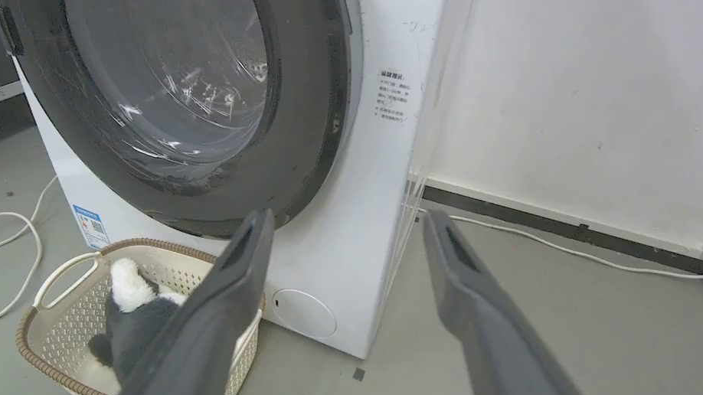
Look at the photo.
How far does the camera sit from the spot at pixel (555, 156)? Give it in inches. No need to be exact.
About 34 inches

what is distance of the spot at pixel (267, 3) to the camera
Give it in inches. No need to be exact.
About 13 inches

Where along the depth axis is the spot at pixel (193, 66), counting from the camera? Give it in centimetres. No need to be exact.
About 47 centimetres

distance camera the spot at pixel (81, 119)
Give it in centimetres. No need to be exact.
About 50 centimetres

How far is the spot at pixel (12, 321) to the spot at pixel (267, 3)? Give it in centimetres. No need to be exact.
About 72 centimetres

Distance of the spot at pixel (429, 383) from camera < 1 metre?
Yep

